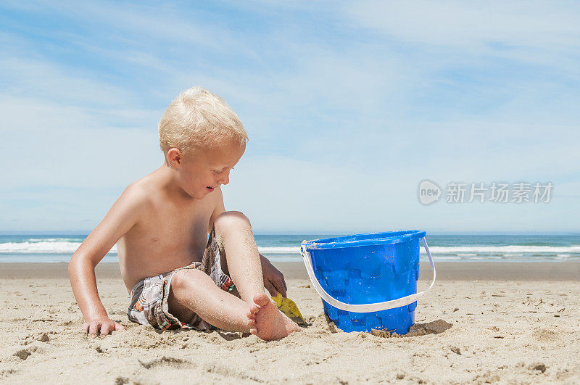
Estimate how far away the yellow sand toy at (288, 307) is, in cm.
260.7
